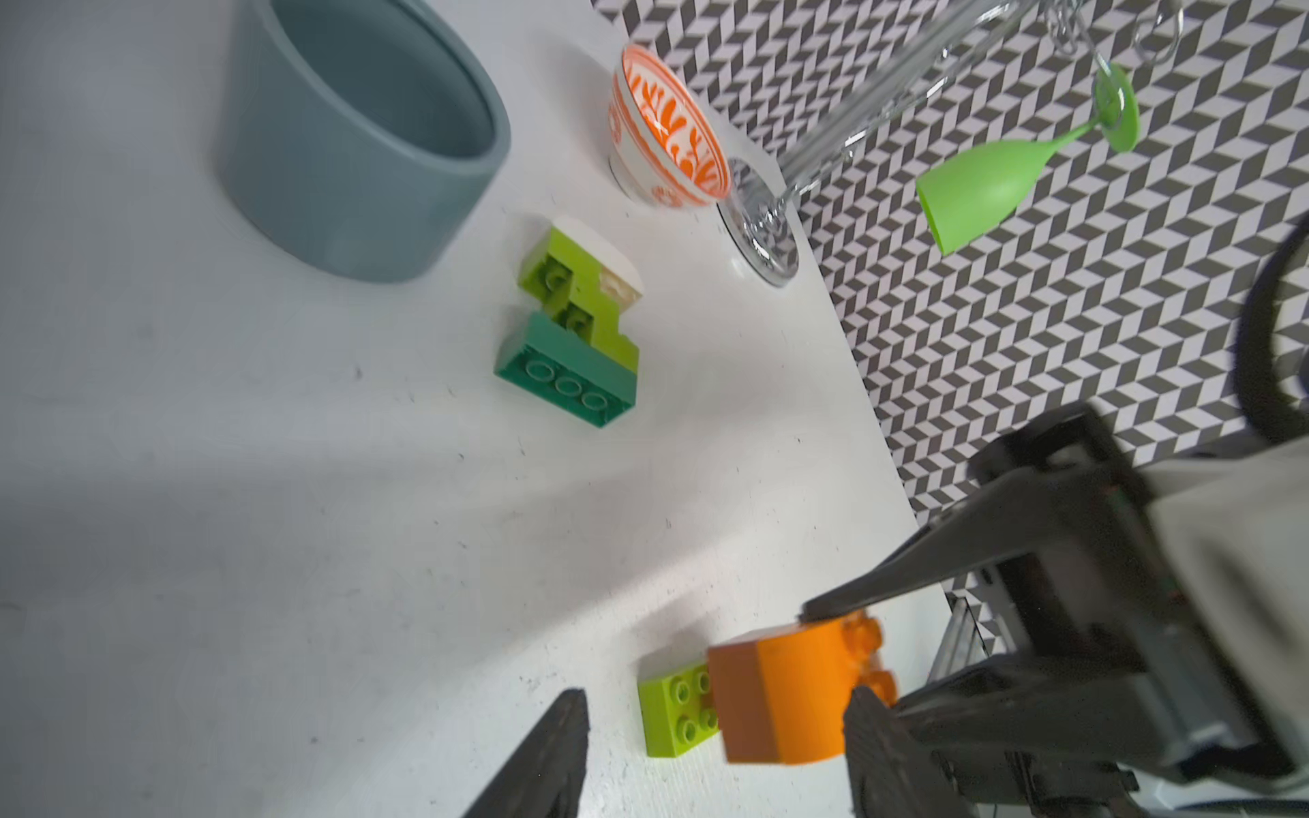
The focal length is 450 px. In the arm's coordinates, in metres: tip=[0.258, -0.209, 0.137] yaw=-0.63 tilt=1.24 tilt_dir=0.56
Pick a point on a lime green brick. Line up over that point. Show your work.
Lime green brick: at (679, 717)
Going straight down, the gripper lands at: (449, 731)
Offset right in the image ≈ 0.097 m
Offset up in the image ≈ 0.009 m
Image right, in the arm's axes = (cos(yaw), sin(yaw)) = (cos(-0.63), sin(-0.63)) = (0.808, -0.589)
Image up, in the arm's axes = (-sin(yaw), cos(yaw)) = (0.589, 0.808)
Move = offset right * image right + offset up * image up = 0.097 * (0.808, -0.589) + 0.009 * (0.589, 0.808) = (0.084, -0.050) m
Target = tip + move = (0.258, -0.209) + (0.084, -0.050) = (0.342, -0.259) m
Length of the move = sqrt(0.084^2 + (-0.050)^2) = 0.098 m
Lined up before the move (within 0.02 m)? 0.098 >= 0.02, so no
